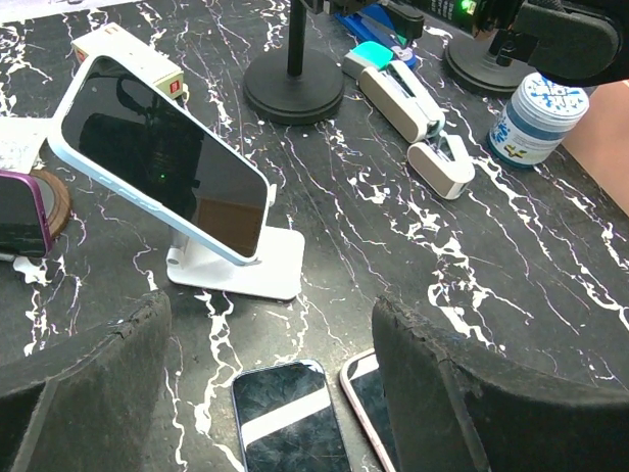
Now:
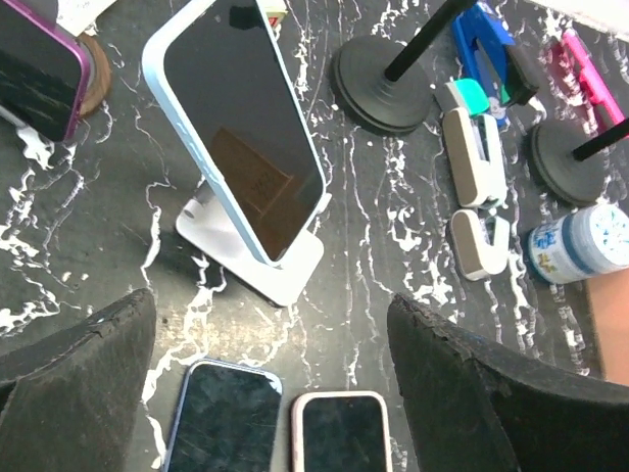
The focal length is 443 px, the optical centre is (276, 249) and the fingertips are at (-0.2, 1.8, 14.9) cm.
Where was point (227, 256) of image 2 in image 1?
[223, 281]
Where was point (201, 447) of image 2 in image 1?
[271, 449]
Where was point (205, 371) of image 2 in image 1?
[246, 382]
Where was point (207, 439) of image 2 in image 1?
[274, 440]
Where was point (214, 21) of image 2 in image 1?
[94, 93]
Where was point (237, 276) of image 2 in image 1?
[239, 293]
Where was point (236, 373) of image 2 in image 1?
[274, 372]
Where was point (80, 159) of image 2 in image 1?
[70, 264]
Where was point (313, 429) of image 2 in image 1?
[366, 388]
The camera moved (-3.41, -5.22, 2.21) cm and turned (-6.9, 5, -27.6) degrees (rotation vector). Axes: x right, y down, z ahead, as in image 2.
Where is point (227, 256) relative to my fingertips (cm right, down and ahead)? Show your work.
Match in image 1: (223, 281)
Lens distortion: small
Without the rotation = (223, 281) rotated by (6.9, -5, 27.6) degrees = (188, 192)
Disparity in y = 192 − 256 = -64 px
Pixels from centre = 192 − 249 = -57 px
Depth = (focal length × move down − pixels from centre × move ahead) ÷ disparity = (443 × (-5.22) − (-57) × 2.21) ÷ (-64) = (-2312.46 − (-125.97)) ÷ (-64) = -2186.49 ÷ (-64) = 34.2 cm
Right of the camera = (x − centre x) × depth ÷ focal length = (227 − 276) × 34.2 ÷ 443 = -3.8 cm
Down from the camera = (y − centre y) × depth ÷ focal length = (256 − 249) × 34.2 ÷ 443 = 0.5 cm
Offset = (right, down, depth) − fingertips = (-3.8, 0.5, 34.2) − (-0.2, 1.8, 14.9) = (-3.6, -1.3, 19.3) cm
Is that point where the fingertips would close? no
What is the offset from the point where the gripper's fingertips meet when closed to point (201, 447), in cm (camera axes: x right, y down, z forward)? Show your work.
Match in image 1: (271, 449)
Lens distortion: small
Without the rotation = (271, 449) rotated by (6.9, -5, 27.6) degrees = (157, 359)
Disparity in y = 359 − 447 = -88 px
Pixels from centre = 359 − 249 = 110 px
Depth = (focal length × move down − pixels from centre × move ahead) ÷ disparity = (443 × (-5.22) − 110 × 2.21) ÷ (-88) = (-2312.46 − 243.1) ÷ (-88) = -2555.56 ÷ (-88) = 29.0 cm
Right of the camera ≈ -5.0 cm
Down from the camera ≈ 13.1 cm
Offset = (right, down, depth) − fingertips = (-5.0, 13.1, 29.0) − (-0.2, 1.8, 14.9) = (-4.8, 11.3, 14.1) cm
Is that point where the fingertips would close? no
